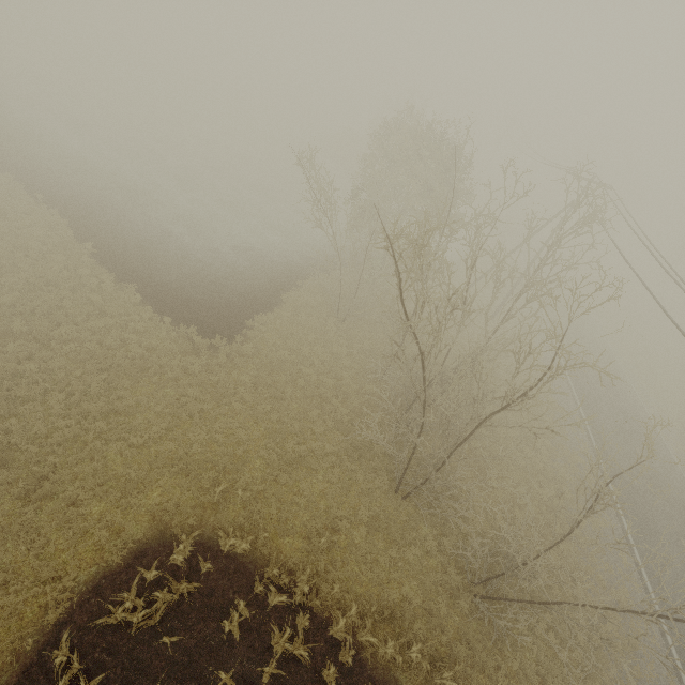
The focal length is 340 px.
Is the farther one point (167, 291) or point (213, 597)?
point (167, 291)

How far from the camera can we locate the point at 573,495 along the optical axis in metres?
18.2

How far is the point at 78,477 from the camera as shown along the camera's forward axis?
466 inches

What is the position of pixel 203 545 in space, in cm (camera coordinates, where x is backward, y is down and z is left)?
(-1172, 694, 474)

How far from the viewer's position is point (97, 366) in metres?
14.4

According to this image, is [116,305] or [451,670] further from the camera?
[116,305]

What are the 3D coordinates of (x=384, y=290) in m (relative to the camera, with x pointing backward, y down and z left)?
(-26.73, -4.05, -3.30)

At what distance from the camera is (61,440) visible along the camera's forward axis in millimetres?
12117

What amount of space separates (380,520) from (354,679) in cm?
494

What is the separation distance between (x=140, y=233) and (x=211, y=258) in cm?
461

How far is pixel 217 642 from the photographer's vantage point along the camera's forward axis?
33.4 ft

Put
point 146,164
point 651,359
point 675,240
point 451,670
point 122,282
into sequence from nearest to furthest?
point 451,670
point 122,282
point 146,164
point 651,359
point 675,240

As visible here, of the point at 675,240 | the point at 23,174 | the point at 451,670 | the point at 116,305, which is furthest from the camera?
the point at 675,240

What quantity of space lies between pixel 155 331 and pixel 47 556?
9660mm

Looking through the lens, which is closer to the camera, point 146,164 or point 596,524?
point 596,524

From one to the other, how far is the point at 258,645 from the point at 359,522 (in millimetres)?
5181

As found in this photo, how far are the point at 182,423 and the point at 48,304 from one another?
28.4ft
